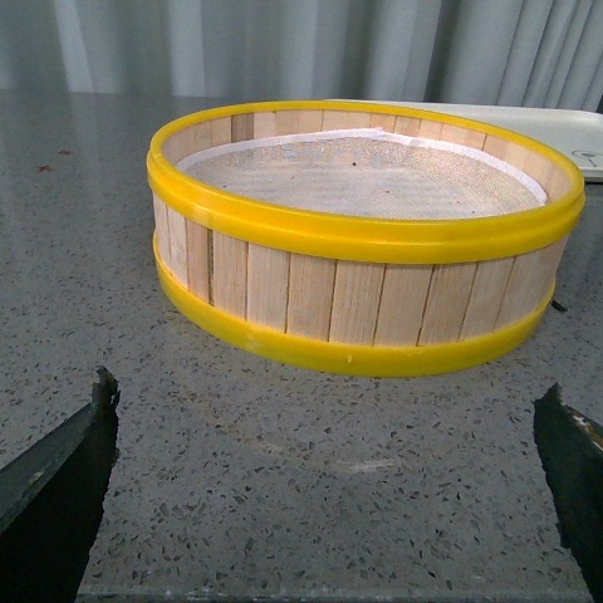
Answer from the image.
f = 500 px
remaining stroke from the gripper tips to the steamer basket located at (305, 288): 0.089 meters
